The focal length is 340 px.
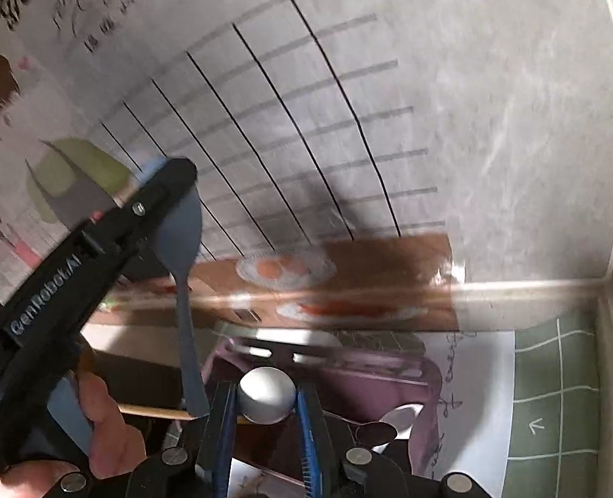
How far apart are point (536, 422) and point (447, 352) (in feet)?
0.373

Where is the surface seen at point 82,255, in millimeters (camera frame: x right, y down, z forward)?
(-73, -1, 93)

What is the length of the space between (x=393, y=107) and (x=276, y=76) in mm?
75

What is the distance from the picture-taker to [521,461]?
0.184 m

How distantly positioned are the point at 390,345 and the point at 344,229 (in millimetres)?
133

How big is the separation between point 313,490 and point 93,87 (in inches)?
12.45

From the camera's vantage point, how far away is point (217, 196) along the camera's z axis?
291mm

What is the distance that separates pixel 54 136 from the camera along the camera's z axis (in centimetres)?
27.7

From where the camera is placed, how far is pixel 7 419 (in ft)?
0.221

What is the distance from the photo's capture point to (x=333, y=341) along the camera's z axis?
35.7cm

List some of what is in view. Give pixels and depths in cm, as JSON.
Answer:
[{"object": "purple tray", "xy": [377, 377], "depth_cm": 19.8}, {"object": "blue-grey spoon", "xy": [180, 261], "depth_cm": 16.3}, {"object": "metal spoon", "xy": [393, 423], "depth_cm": 19.6}, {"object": "printed mat", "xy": [459, 452], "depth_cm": 21.7}]

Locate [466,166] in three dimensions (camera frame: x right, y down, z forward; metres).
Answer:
(0.106, -0.058, 0.201)

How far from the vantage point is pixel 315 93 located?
0.652 ft

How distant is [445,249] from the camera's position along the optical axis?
0.837ft

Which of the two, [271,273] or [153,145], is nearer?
[153,145]

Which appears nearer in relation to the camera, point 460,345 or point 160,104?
point 160,104

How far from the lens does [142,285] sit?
0.469 m

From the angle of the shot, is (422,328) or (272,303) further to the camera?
(272,303)
